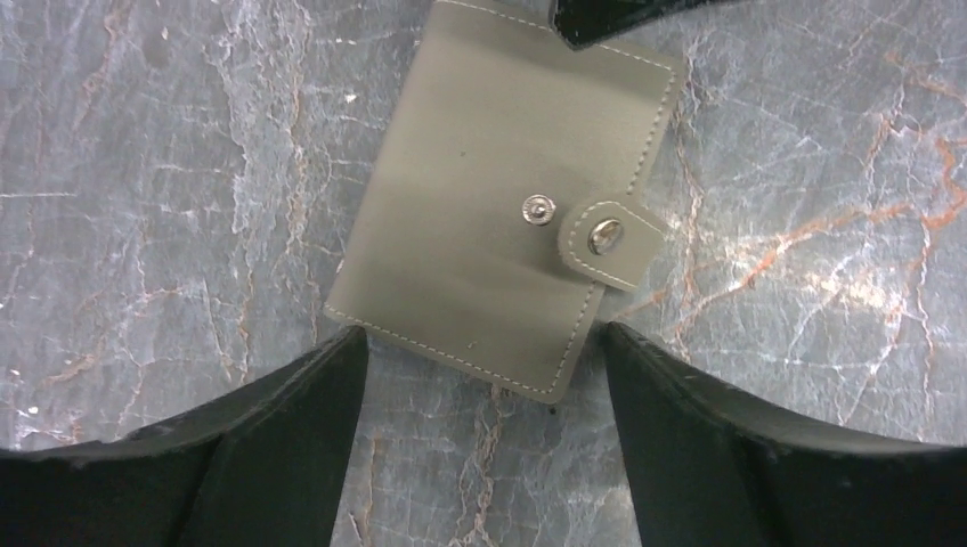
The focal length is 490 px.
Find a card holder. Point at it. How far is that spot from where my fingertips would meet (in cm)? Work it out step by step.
Where the fingertips would meet: pixel (484, 336), depth ~ 14.9 cm
Card holder: pixel (505, 225), depth ~ 14.3 cm
Forward = object depth - fingertip depth = 14.3 - 14.9 = -0.6 cm
Right of the fingertips ~ 0.6 cm
Down from the fingertips ~ -3.3 cm
Straight-line distance = sqrt(forward**2 + right**2 + down**2) = sqrt((-0.6)**2 + 0.6**2 + (-3.3)**2) = 3.4 cm
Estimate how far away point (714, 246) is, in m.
0.149
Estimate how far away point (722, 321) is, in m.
0.148
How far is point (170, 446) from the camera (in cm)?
6.5
